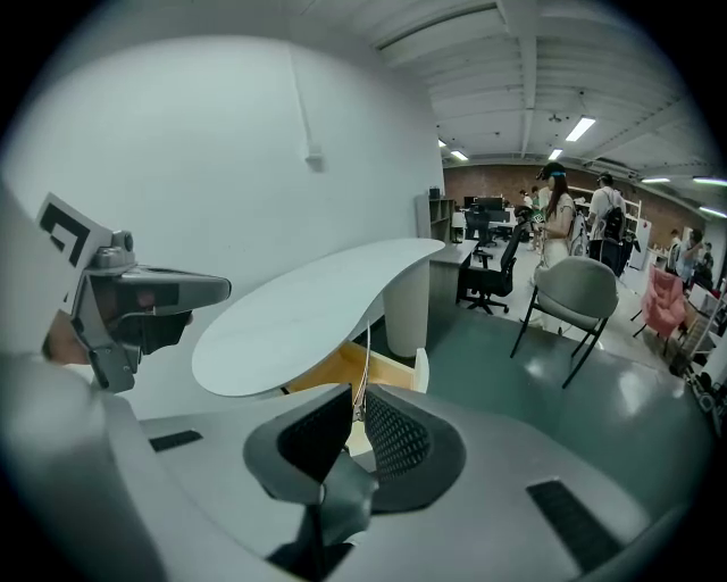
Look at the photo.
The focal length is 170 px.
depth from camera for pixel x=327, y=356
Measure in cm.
~31.2 cm.

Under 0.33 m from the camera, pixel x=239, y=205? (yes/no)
No.

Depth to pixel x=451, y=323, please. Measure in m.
~1.374 m.

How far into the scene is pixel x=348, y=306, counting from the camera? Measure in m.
~0.448 m.

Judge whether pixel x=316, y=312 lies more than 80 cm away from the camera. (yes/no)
No.

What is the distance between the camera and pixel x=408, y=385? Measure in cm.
~40.6 cm.

